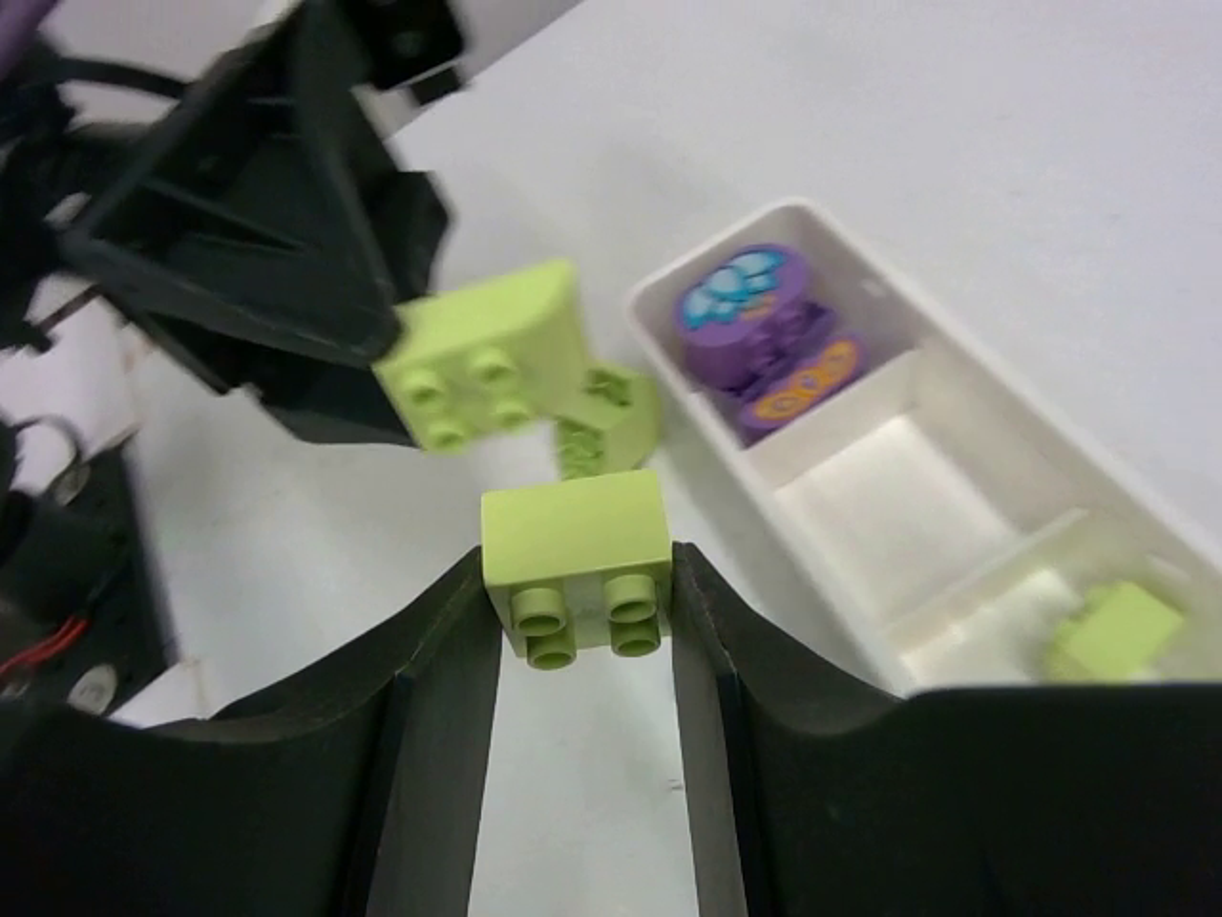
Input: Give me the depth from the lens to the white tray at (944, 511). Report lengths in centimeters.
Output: approximately 29.7 centimeters
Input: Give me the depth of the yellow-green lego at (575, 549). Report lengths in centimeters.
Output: approximately 12.6 centimeters
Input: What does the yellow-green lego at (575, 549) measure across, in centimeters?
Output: approximately 3.1 centimeters
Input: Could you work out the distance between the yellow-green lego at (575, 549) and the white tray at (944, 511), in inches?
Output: approximately 8.6 inches
